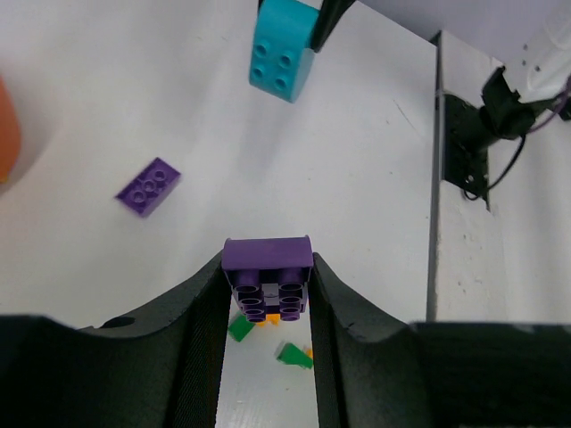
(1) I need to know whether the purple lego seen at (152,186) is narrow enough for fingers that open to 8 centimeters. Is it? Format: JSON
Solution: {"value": true}
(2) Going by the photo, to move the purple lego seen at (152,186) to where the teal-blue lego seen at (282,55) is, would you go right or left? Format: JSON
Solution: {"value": "right"}
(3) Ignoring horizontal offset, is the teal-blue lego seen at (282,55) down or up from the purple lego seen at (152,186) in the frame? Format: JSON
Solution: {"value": "up"}
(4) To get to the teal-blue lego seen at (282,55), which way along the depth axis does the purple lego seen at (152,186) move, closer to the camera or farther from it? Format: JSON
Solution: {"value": "closer"}
